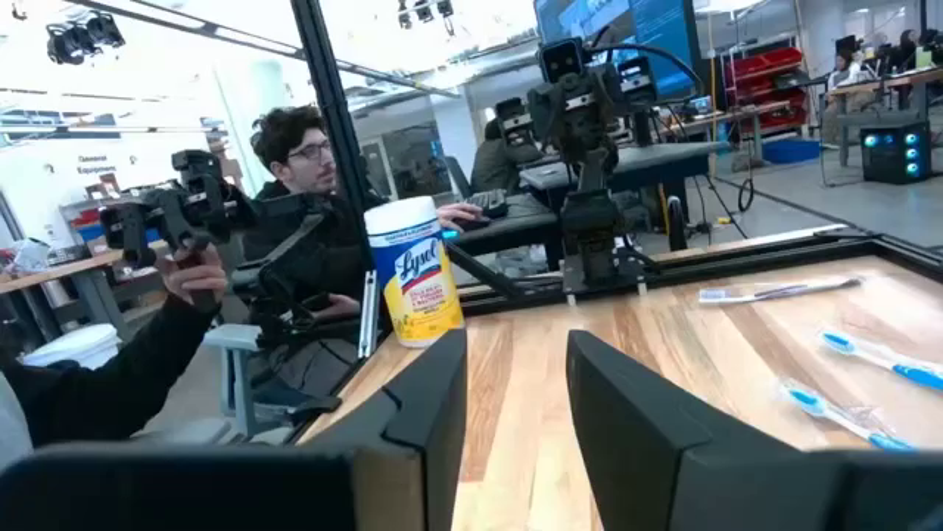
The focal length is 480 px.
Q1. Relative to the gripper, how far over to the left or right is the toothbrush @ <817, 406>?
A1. right by 0.260 m

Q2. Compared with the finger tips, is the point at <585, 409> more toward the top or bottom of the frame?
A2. bottom

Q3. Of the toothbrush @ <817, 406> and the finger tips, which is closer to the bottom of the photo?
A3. the toothbrush @ <817, 406>

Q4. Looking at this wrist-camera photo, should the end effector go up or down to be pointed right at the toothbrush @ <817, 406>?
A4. down

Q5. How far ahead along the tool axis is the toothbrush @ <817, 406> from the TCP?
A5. about 0.216 m

